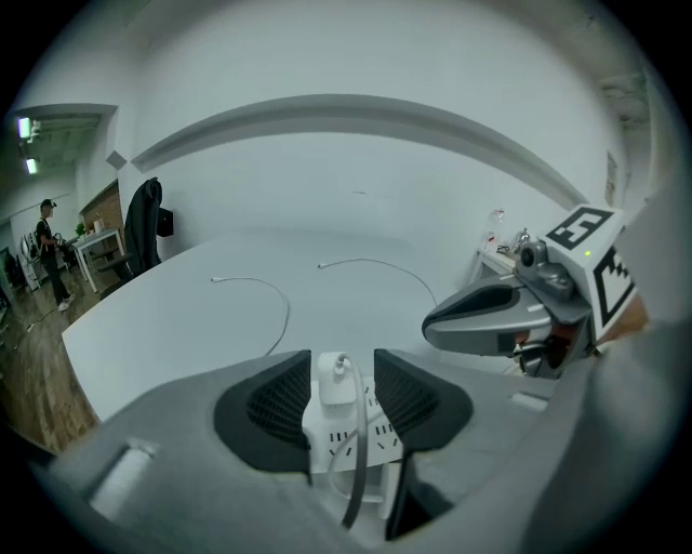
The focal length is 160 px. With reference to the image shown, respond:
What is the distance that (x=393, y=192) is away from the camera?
889 millimetres

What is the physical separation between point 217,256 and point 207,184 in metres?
1.006

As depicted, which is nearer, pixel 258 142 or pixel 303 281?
pixel 303 281

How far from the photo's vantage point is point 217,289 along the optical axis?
34.2 cm

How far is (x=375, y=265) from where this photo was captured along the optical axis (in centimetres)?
53.9

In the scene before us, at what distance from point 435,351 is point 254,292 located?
0.386m

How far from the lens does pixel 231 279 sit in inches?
15.27

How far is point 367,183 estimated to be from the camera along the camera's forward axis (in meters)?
0.888

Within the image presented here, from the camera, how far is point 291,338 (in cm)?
24.8

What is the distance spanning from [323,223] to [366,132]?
60.8 centimetres

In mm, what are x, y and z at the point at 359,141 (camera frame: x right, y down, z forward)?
(88, -760, 785)

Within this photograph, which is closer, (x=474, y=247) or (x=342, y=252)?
(x=342, y=252)

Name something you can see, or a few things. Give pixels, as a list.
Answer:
- power strip (344,426)
- table (172,324)
- white charger (334,381)

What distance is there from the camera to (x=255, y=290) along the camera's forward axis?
0.356 m

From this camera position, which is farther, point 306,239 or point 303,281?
point 306,239

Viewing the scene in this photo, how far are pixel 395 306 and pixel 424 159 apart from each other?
0.926 m

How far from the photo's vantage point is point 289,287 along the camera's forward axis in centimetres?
38.4

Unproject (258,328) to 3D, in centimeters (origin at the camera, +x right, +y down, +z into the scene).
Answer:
(-14.8, 9.6, 25.7)
